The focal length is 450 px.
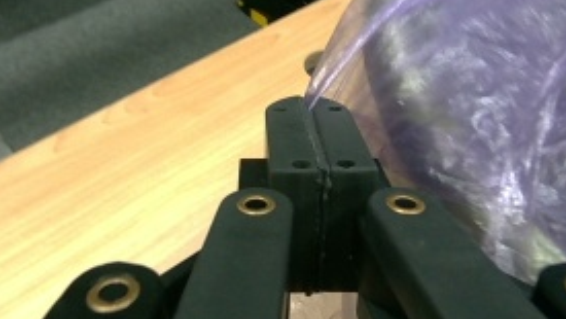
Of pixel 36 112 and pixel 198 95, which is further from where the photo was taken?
pixel 36 112

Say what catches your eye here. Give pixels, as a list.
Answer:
- liner (490, 89)

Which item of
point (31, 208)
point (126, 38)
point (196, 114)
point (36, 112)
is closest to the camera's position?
point (31, 208)

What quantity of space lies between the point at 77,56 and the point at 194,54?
37.9cm

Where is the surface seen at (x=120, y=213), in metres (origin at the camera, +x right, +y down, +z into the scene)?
(-0.108, 0.035, 0.294)

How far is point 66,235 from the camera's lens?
280 millimetres

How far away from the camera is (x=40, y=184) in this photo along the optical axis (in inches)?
11.96

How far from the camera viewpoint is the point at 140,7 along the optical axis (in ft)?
5.224

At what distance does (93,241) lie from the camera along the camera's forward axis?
0.915ft

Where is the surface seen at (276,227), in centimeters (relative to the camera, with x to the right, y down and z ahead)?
(-0.1, 1.1, 7.1)

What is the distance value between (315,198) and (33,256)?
0.247m

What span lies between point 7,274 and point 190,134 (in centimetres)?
15.1

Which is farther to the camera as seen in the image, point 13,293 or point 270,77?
point 270,77

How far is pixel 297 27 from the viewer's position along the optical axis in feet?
1.459

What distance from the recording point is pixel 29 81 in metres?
1.311

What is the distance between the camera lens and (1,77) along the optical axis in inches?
51.81

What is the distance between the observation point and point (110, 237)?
0.282 metres

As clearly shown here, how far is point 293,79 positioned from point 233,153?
100mm
